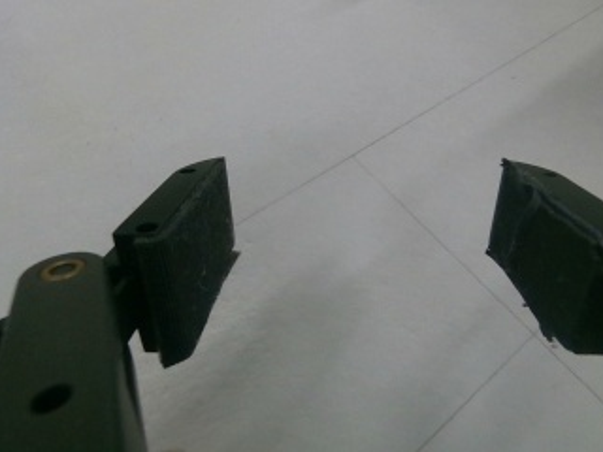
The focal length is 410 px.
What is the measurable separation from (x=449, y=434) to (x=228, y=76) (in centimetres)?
16.5

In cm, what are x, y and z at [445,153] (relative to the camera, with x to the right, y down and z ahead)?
(5.9, -3.0, 16.2)

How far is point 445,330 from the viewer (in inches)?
4.93

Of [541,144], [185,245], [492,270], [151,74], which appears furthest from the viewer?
[151,74]

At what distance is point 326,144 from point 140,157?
0.073 meters

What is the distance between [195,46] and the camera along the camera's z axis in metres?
0.199

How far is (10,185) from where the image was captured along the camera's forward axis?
0.157 metres

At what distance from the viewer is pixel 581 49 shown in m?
0.194

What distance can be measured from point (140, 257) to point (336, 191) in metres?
0.090

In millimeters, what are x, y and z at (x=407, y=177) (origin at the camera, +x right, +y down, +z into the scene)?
(42, -19, 156)

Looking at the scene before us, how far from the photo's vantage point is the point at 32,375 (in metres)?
0.057

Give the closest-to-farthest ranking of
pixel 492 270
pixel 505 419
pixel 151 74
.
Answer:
pixel 505 419, pixel 492 270, pixel 151 74

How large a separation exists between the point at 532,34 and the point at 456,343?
17.2 cm

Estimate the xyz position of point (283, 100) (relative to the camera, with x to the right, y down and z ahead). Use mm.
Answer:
(-7, -55, 179)

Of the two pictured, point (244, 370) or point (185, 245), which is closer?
point (185, 245)

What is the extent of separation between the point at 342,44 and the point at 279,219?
10.5cm

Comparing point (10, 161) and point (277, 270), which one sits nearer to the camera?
point (277, 270)

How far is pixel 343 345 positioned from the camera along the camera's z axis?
0.124m

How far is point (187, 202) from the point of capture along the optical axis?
0.278 feet

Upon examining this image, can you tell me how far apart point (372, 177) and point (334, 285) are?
0.047 metres

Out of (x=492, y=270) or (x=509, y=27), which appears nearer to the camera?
(x=492, y=270)

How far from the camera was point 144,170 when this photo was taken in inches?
6.32

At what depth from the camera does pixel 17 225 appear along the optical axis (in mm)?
149
